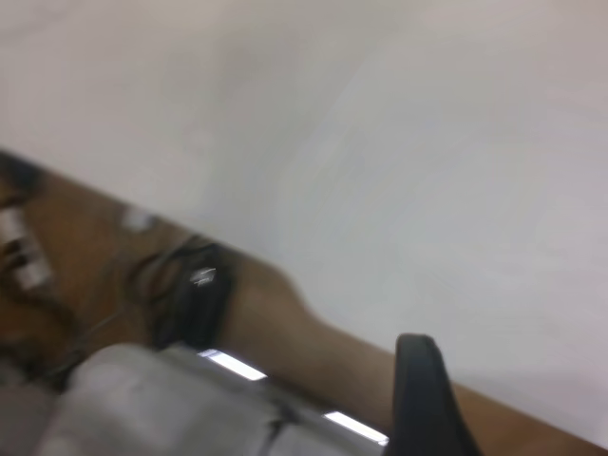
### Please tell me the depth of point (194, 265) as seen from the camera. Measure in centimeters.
155.2 cm

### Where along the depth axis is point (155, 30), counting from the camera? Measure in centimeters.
54.4 cm

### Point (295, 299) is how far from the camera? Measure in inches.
18.0 in

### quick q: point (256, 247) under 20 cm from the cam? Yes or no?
no

